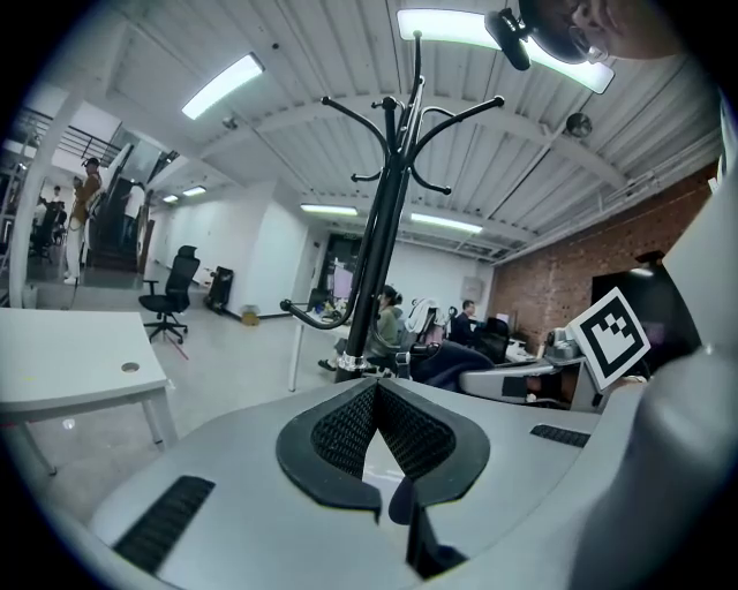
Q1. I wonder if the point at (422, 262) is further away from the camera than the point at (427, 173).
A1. yes

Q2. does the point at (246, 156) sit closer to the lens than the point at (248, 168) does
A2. yes

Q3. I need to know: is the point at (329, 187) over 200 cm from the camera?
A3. yes

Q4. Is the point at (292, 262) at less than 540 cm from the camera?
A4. yes

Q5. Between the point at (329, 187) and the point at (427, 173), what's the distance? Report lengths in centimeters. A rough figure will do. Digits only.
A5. 190

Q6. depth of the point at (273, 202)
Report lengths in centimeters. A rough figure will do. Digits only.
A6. 292

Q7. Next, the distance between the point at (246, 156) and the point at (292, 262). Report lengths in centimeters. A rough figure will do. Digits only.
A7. 236

